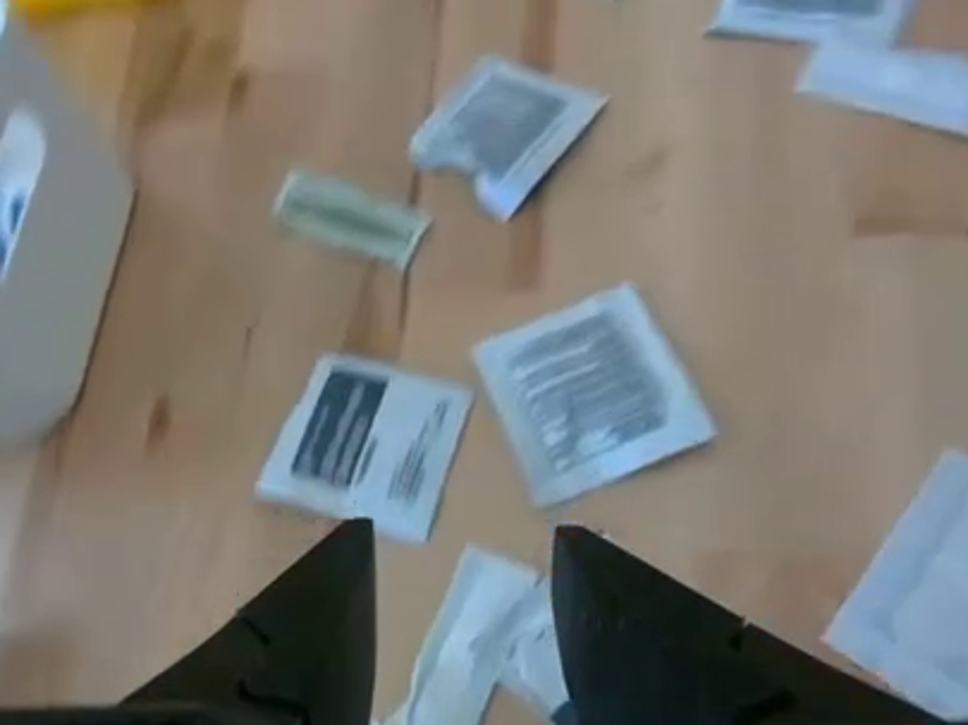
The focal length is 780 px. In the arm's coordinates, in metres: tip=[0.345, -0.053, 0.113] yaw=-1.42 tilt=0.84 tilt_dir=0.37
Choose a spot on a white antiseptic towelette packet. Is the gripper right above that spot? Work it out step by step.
White antiseptic towelette packet: pixel (935, 89)
Spot straight below the gripper: (536, 671)
Gap right in the image ≈ 0.132 m
Gap up in the image ≈ 0.157 m
Image right, in the arm's axes = (cos(yaw), sin(yaw)) = (cos(-1.42), sin(-1.42)) = (0.150, -0.989)
Image up, in the arm's axes = (-sin(yaw), cos(yaw)) = (0.989, 0.150)
Move = gap right × image right + gap up × image up = 0.132 × (0.150, -0.989) + 0.157 × (0.989, 0.150) = (0.175, -0.107) m
Goal = tip + move = (0.345, -0.053) + (0.175, -0.107) = (0.520, -0.160) m
Length of the move = √(0.175² + (-0.107)²) = 0.205 m
Lined up (within 0.02 m)? 0.205 ≥ 0.02, so no
